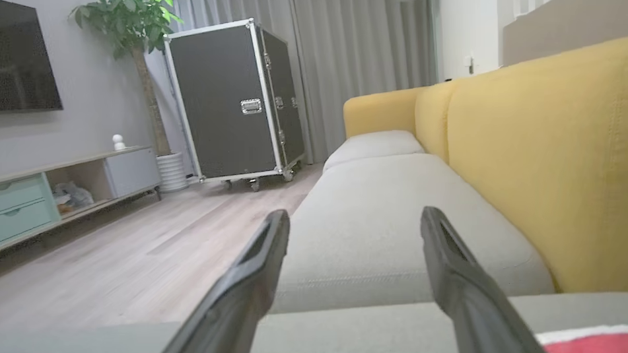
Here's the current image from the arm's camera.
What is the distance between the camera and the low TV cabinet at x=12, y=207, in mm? 1897 millimeters
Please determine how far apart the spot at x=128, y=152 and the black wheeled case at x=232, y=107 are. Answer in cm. 88.9 centimeters
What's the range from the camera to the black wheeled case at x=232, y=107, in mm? 2663 millimeters
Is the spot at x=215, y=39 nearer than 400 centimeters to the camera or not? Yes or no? Yes
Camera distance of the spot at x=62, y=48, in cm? 269.4 centimeters
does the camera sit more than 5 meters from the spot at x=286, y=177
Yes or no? No
